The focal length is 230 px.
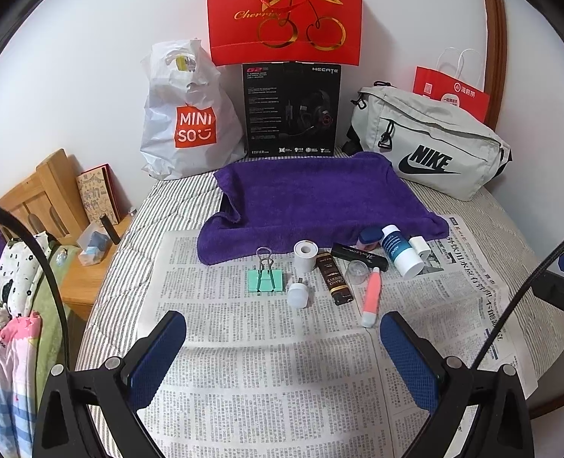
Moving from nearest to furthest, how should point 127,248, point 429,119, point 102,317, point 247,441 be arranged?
point 247,441
point 102,317
point 127,248
point 429,119

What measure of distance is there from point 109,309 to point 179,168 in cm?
33.0

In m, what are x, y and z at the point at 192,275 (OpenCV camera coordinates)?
(-0.120, 0.061, 0.290)

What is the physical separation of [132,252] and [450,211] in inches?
23.93

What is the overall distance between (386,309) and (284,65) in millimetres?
475

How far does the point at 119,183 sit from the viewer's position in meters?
0.644

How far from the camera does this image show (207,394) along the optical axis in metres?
0.173

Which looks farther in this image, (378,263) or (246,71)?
(246,71)

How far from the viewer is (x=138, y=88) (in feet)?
1.526

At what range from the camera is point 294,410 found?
16.4 centimetres

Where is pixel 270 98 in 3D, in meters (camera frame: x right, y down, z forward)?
(-0.026, -0.283, 0.445)

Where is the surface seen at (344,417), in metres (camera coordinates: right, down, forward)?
(0.058, 0.171, 0.155)

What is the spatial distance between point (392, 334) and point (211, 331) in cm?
20.2

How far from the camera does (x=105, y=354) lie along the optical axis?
0.195 metres

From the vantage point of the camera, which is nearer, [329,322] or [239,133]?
[329,322]

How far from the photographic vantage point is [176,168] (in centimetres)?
46.2

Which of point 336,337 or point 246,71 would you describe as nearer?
point 336,337

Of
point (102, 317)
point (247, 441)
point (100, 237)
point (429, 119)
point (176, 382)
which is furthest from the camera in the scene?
point (100, 237)

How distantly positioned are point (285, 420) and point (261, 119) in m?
0.531

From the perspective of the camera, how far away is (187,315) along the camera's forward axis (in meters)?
0.244

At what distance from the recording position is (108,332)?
0.218m

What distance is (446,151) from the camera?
38.4 cm

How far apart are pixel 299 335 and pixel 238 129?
1.451ft
